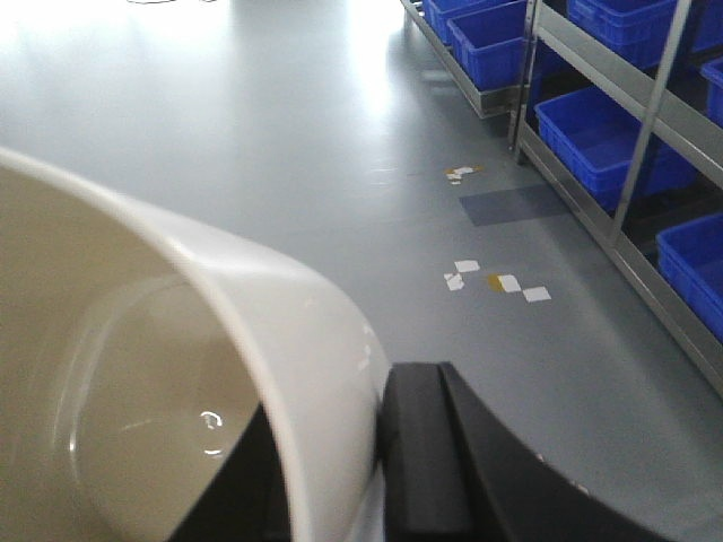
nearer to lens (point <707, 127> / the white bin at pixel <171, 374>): the white bin at pixel <171, 374>
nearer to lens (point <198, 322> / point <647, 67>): point <198, 322>
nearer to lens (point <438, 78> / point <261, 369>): point <261, 369>
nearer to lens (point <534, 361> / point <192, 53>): point <534, 361>
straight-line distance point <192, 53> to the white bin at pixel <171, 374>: 309 centimeters
